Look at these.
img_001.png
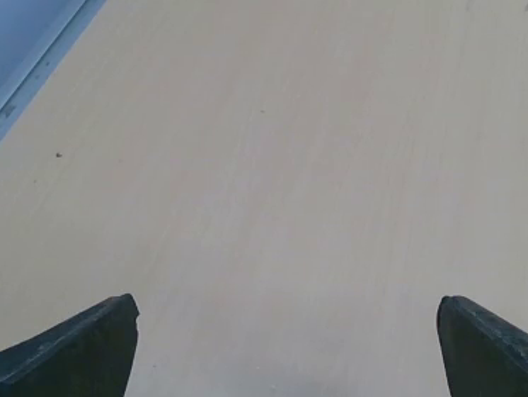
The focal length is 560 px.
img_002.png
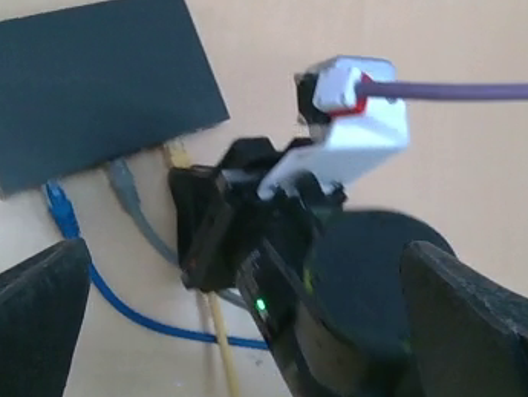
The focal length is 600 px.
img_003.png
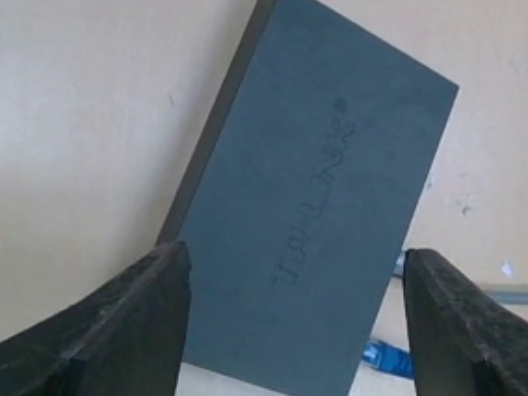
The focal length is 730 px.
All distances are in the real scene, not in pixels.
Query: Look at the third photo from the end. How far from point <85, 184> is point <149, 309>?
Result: approx 0.079 meters
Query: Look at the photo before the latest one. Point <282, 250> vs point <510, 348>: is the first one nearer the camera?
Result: No
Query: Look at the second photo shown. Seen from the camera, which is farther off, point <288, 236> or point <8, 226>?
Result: Point <8, 226> sits farther back.
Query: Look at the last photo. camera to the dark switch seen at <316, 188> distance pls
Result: 0.306 meters or so.
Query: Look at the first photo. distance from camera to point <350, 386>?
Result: I'd estimate 0.204 meters.
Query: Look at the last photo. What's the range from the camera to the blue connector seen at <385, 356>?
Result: Approximately 0.333 meters.
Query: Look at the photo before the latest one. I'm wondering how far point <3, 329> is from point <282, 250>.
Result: About 0.192 meters, straight-line.
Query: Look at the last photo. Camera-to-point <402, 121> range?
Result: Point <402, 121> sits about 0.320 meters away.
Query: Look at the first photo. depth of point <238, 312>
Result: Its depth is about 0.228 meters.
